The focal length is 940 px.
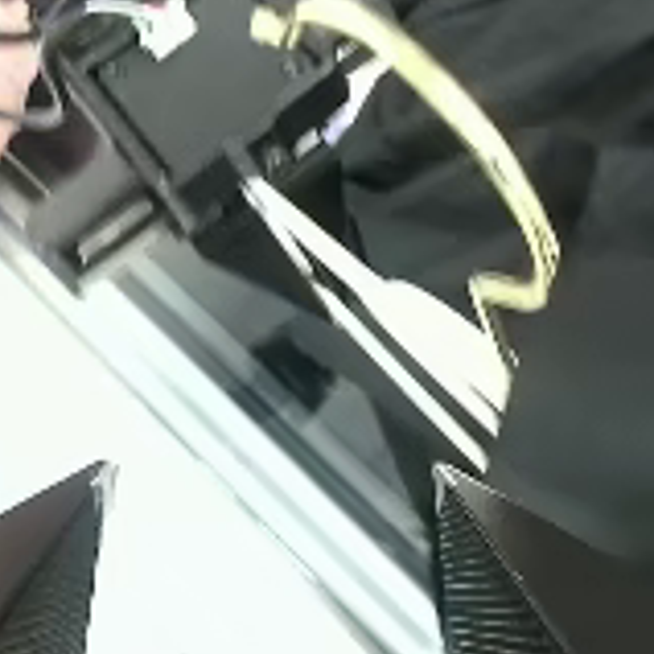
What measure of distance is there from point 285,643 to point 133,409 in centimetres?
16.0

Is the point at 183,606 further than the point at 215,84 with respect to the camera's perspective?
Yes

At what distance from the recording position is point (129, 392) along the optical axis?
0.548 meters

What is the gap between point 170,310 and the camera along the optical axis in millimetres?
536

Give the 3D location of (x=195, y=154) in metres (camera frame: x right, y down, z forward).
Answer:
(-0.041, -0.054, 0.293)

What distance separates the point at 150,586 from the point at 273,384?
0.468 ft

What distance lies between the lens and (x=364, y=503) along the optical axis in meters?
0.480

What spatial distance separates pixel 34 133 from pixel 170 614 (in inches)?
12.07

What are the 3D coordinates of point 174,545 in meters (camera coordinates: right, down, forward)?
(-0.087, 0.125, 0.530)

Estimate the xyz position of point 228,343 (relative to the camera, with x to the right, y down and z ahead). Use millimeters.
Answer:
(-55, 9, 519)

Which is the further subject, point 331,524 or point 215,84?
point 331,524

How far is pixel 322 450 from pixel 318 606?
0.271 feet

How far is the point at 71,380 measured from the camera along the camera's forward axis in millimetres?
565

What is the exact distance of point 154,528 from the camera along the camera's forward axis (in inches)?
21.08

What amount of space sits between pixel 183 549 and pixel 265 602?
2.30 inches

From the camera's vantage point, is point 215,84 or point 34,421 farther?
point 34,421

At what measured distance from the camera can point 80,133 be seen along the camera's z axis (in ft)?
1.869

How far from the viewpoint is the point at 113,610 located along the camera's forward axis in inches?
21.23

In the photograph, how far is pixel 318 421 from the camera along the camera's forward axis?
0.494 metres

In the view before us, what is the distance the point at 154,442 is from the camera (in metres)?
0.539

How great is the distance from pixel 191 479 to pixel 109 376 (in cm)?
8.2
